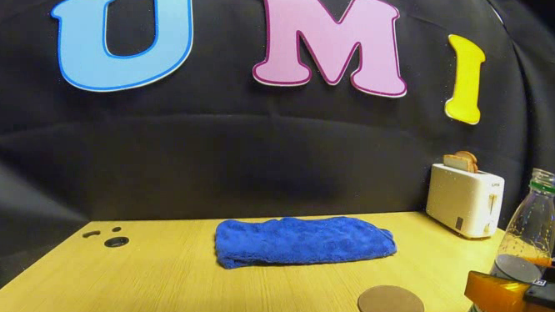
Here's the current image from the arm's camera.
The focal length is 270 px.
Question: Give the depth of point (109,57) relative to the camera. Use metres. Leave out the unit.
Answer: 0.423

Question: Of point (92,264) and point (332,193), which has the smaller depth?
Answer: point (92,264)

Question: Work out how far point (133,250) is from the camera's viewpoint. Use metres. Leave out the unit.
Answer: 0.416

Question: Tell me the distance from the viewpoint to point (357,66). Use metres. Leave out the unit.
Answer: 0.550

